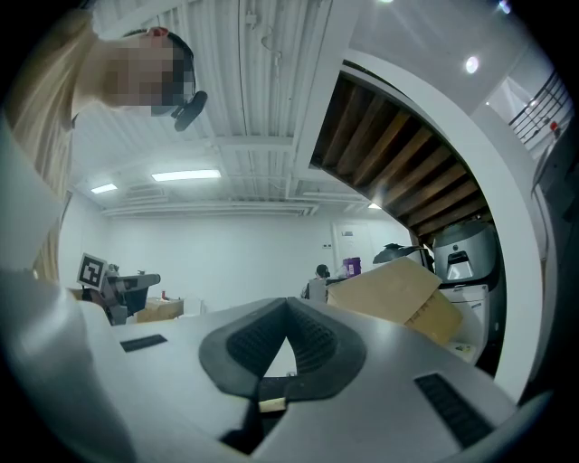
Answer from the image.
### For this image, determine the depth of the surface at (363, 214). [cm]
It's 350.1 cm away.

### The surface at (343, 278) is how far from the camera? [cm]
It's about 103.6 cm away.

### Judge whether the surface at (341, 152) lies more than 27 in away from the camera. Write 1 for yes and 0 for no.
1

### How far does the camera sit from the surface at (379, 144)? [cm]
126.7 cm.

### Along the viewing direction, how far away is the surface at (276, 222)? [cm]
Its depth is about 314.1 cm.

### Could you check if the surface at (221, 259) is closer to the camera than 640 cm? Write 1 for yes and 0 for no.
1

